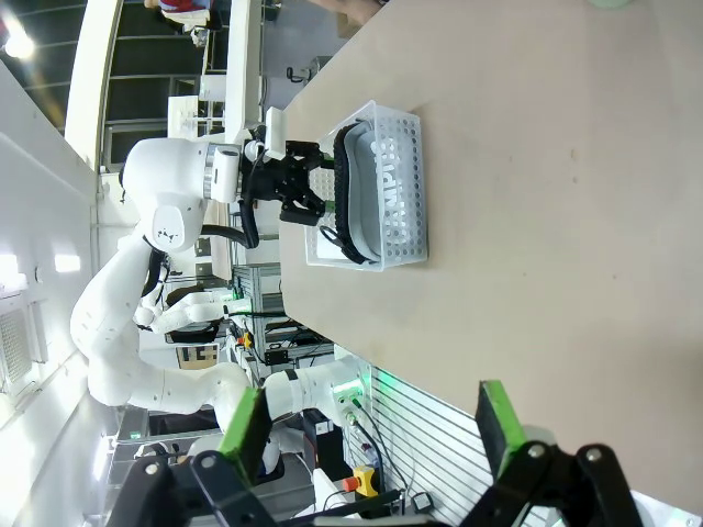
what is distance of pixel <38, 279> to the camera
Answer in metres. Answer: 2.898
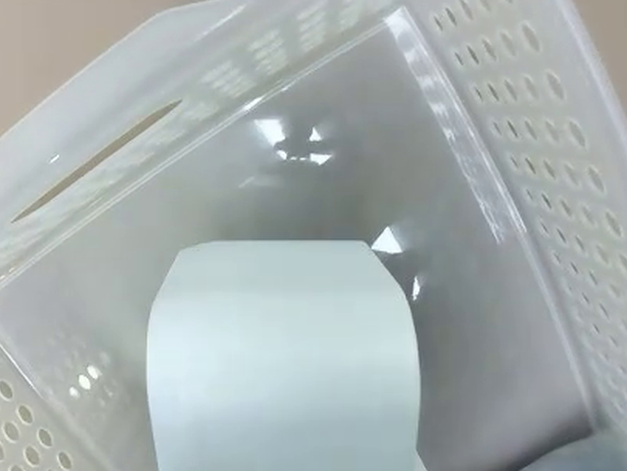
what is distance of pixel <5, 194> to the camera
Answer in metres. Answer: 0.107
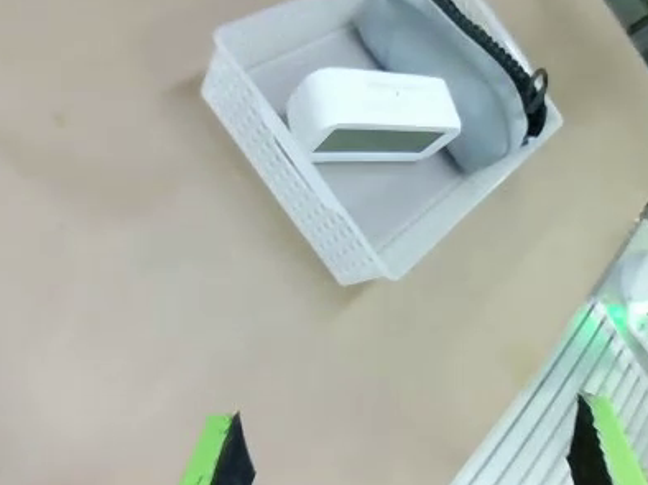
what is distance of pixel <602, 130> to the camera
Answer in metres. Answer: 0.715
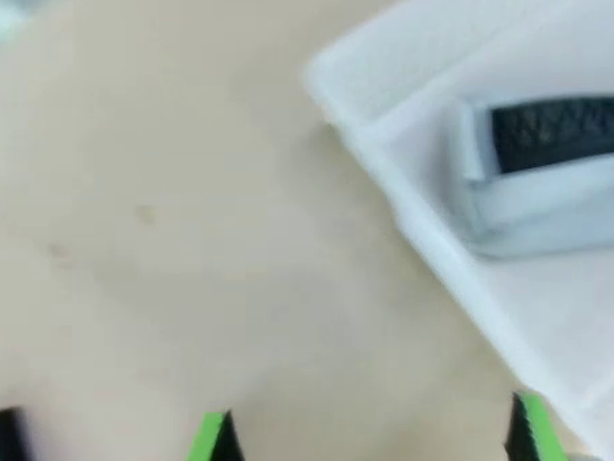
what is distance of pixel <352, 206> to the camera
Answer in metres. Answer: 0.248
